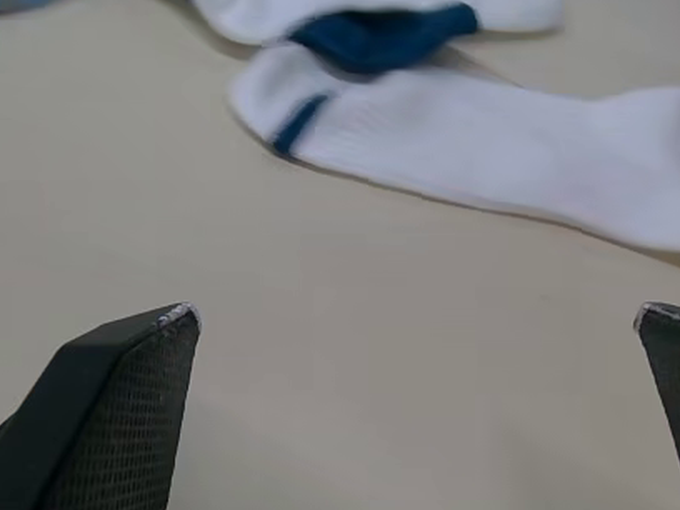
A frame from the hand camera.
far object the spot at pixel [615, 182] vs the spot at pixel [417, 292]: the spot at pixel [615, 182]
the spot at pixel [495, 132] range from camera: 9.3 inches
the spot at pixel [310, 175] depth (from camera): 8.0 inches
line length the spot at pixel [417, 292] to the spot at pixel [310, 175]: 2.1 inches
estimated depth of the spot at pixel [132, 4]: 9.9 inches
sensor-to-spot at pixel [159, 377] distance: 3.4 inches
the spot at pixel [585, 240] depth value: 8.4 inches
